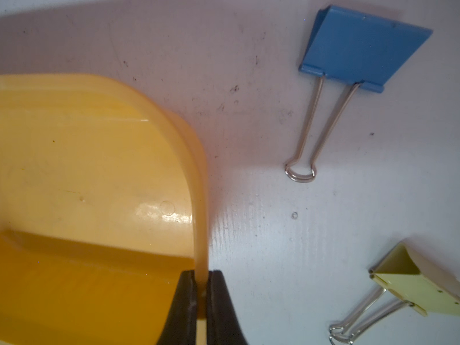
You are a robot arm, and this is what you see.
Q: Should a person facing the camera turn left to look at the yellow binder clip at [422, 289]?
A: Yes.
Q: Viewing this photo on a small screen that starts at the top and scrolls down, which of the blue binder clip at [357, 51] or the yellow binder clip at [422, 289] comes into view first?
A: The blue binder clip.
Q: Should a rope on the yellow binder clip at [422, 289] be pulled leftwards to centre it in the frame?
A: Yes.
